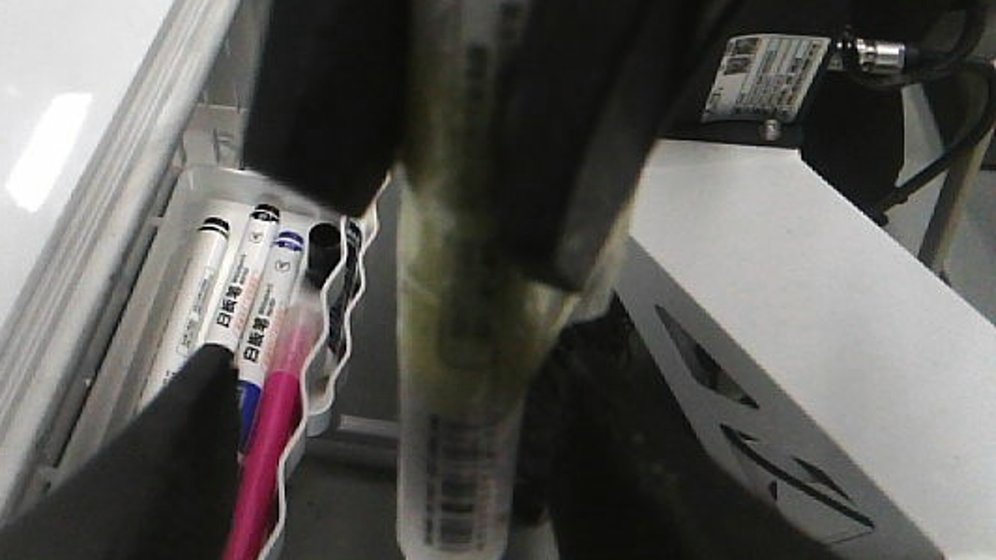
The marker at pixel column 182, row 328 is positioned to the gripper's left.
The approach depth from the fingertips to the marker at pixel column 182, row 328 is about 9.9 inches.
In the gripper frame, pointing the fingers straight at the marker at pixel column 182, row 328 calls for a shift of 3.5 inches left and 5.5 inches down.
